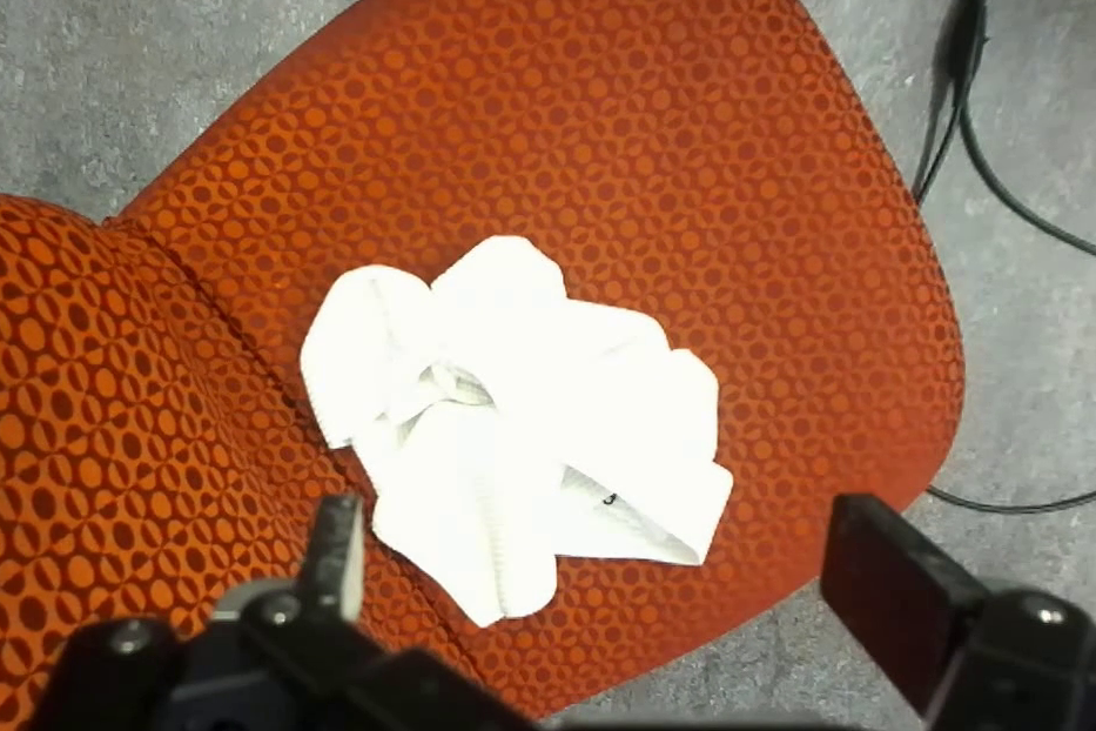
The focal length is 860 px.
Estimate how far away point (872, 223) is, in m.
0.583
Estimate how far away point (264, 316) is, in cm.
59.1
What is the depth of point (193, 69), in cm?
104.6
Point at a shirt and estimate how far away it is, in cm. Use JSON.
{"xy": [512, 436], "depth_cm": 55.2}
